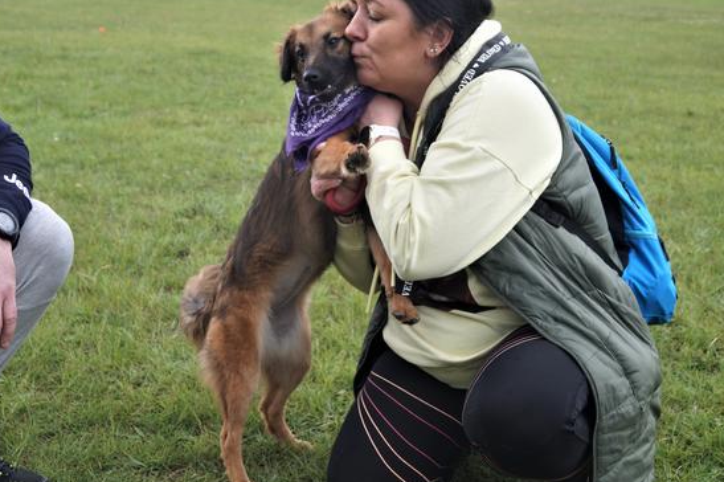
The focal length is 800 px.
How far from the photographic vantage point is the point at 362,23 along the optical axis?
7.73 ft

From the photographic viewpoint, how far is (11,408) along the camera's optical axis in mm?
3052

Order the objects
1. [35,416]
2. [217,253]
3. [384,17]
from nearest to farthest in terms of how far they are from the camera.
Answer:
1. [384,17]
2. [35,416]
3. [217,253]

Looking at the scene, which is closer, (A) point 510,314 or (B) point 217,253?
(A) point 510,314

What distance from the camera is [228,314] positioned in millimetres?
2804

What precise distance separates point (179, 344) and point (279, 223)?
1114 mm

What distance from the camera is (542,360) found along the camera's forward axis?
2.17 m

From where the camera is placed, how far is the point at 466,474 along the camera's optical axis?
276cm

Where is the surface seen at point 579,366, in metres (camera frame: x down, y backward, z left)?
(0.34, -2.16, -0.59)

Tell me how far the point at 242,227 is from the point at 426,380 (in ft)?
2.86

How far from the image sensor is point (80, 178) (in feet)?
19.3

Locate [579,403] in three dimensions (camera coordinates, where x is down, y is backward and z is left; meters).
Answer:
(0.43, -2.13, -0.58)

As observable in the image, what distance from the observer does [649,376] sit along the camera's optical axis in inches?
89.6

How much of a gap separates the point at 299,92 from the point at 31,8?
1885 cm

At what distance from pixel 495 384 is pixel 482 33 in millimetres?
983

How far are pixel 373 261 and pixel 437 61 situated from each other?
0.78 metres

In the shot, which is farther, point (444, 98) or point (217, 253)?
point (217, 253)

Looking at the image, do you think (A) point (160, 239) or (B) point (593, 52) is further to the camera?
(B) point (593, 52)

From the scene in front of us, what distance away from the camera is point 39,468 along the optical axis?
272 centimetres

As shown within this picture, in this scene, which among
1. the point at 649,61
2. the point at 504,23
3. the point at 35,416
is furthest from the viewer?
the point at 504,23

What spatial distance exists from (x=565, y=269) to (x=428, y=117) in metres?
0.59

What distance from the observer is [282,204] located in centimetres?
280

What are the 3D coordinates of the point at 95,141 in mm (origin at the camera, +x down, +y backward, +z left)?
(-869, -6993, 2313)
